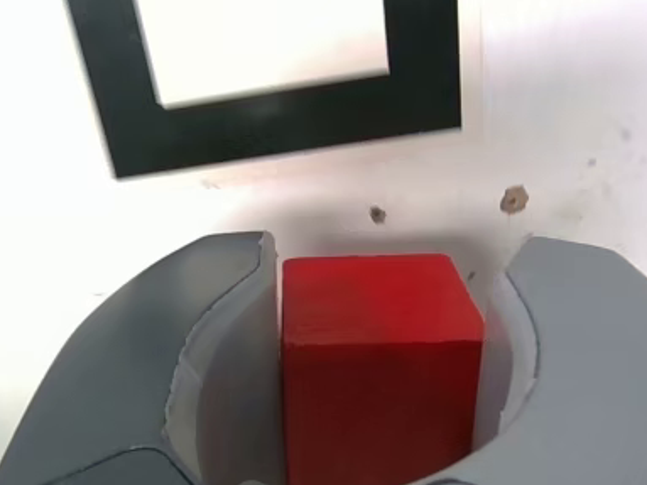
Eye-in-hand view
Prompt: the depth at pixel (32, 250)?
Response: 19.3 centimetres

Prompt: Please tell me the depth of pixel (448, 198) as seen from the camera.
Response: 19.1 centimetres

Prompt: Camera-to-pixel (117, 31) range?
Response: 17.1 centimetres

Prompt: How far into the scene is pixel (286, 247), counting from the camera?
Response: 19.6 centimetres

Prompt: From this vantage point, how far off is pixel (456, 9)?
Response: 17.2 centimetres

